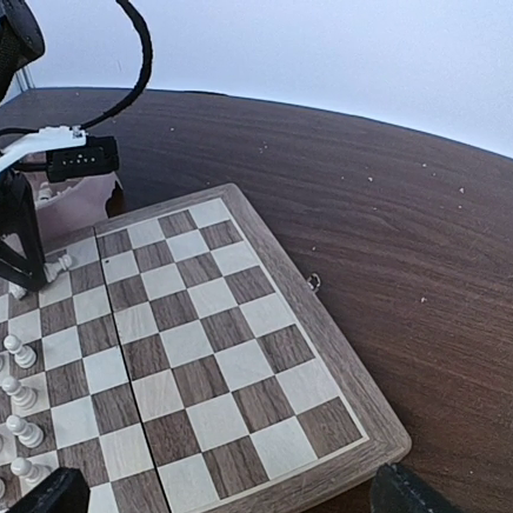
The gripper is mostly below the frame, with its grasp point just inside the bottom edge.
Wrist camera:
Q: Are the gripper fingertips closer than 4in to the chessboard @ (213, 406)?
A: No
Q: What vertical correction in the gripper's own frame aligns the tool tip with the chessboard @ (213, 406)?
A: 3.1in down
